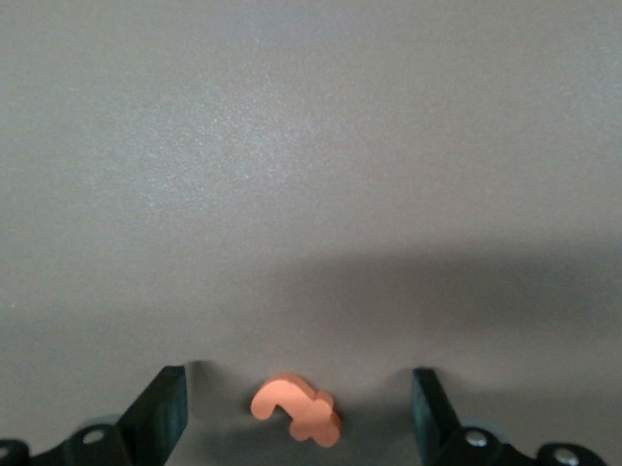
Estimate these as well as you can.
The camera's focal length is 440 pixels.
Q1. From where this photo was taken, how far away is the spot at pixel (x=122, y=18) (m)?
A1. 0.163

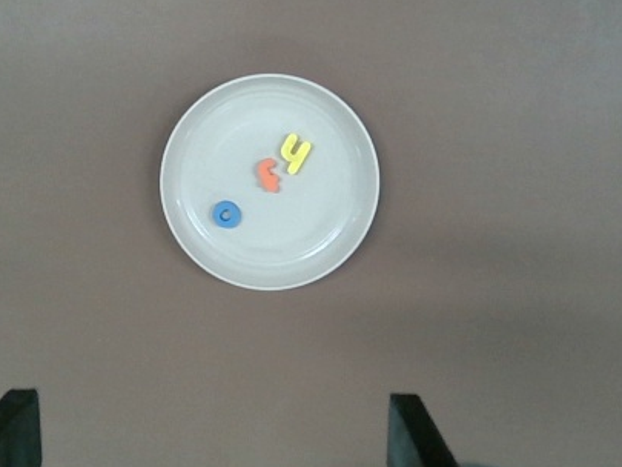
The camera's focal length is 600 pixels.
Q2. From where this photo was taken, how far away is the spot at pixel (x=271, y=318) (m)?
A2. 0.591

